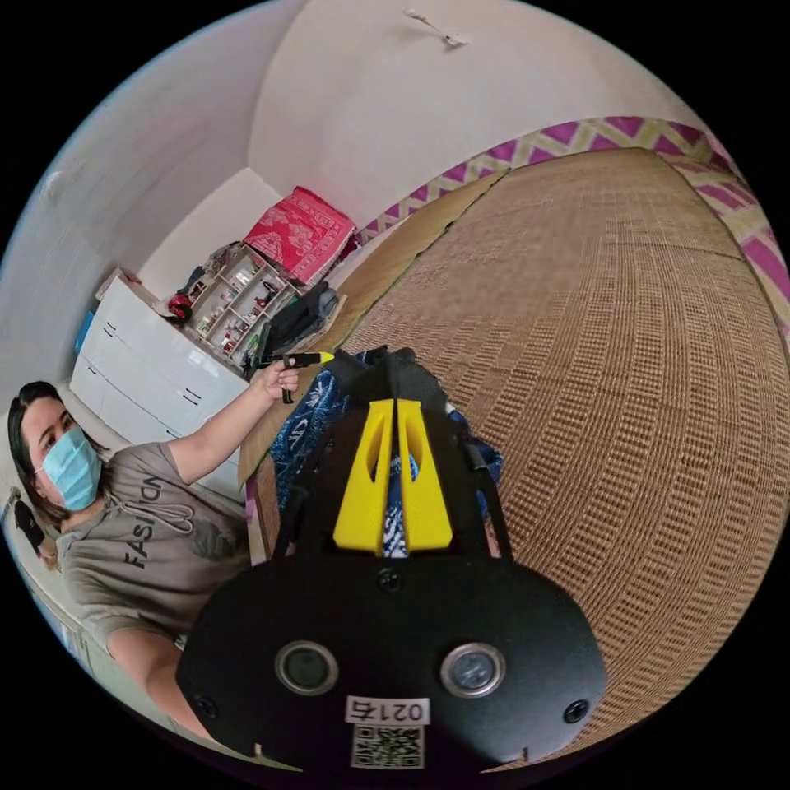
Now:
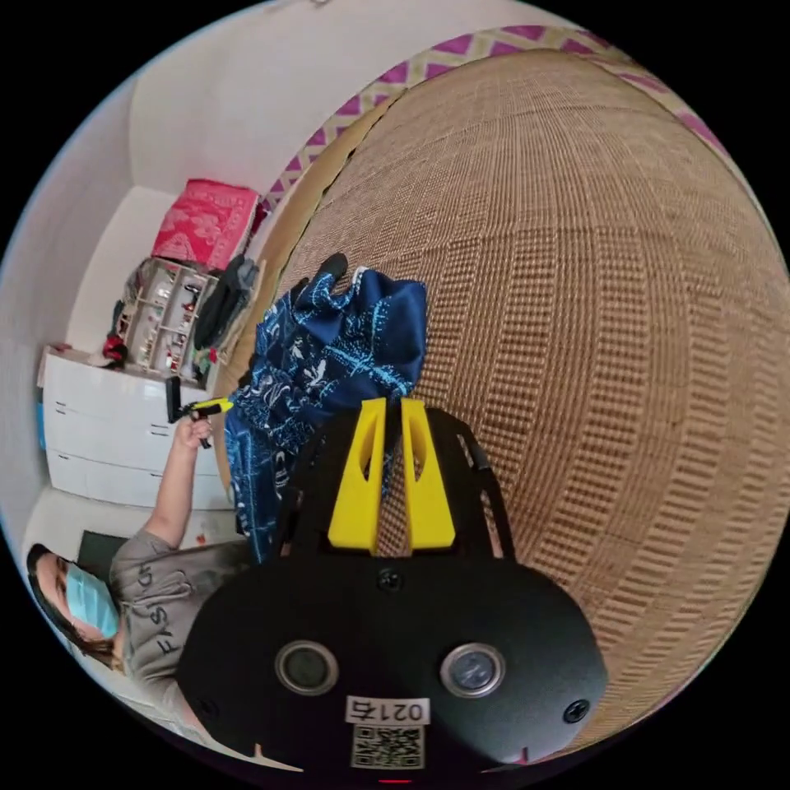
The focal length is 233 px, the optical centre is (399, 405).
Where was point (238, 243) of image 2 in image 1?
[323, 264]
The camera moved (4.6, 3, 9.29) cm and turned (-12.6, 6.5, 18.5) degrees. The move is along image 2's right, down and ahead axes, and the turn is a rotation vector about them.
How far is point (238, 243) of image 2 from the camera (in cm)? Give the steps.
Match in image 1: (323, 264)
Lens distortion: too large to triangulate
Estimated depth: about 241.4 cm
